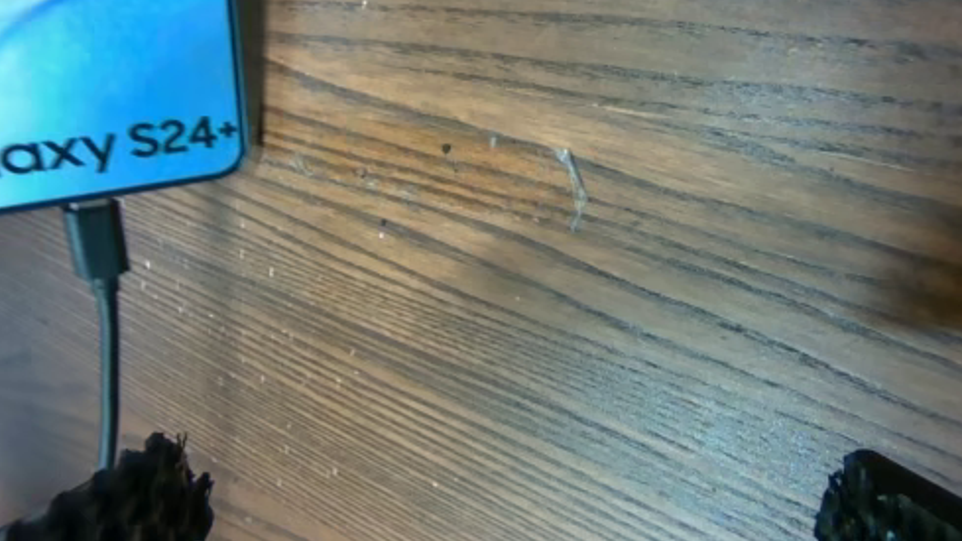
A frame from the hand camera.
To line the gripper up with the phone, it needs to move 109 millimeters to the left.
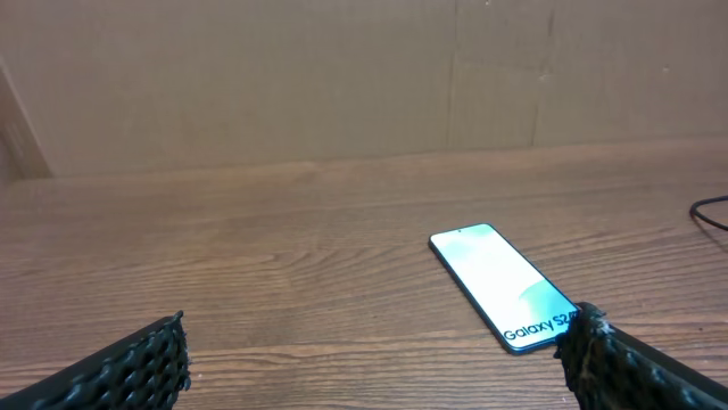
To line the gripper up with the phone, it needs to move 135 millimeters to the right.
